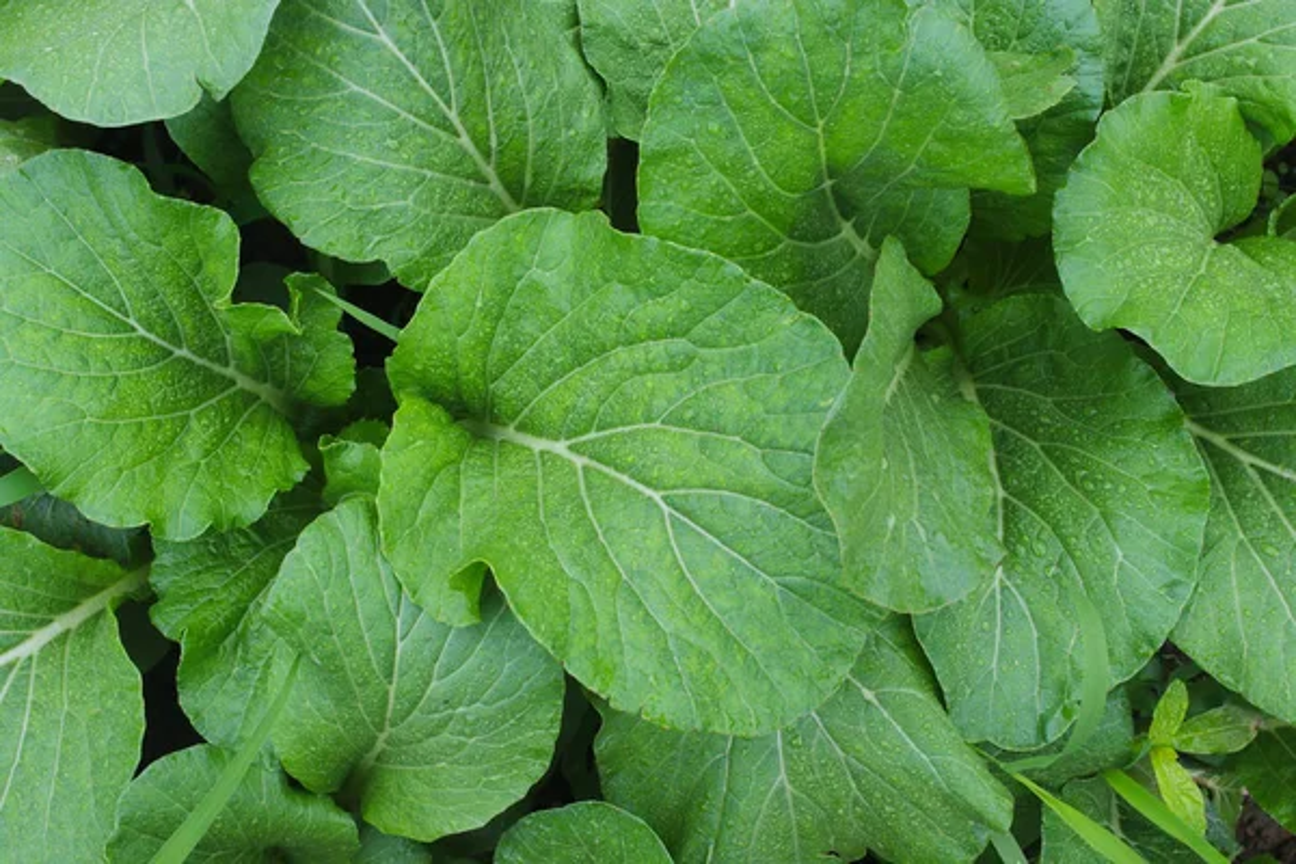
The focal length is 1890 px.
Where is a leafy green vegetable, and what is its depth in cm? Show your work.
Position in the image: (625, 471)
Edges: (456, 260), (811, 705)
Size in pixels = sqrt((811 - 456)^2 + (705 - 260)^2) = 569 px
Actual size: about 18.0 cm
Distance from the camera = focal length * actual size / size in pixels = 1890 * 18.0 / 569 = 59.8 cm
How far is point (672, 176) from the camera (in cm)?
60.6
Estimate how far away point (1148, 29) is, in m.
0.669
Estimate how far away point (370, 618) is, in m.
0.615
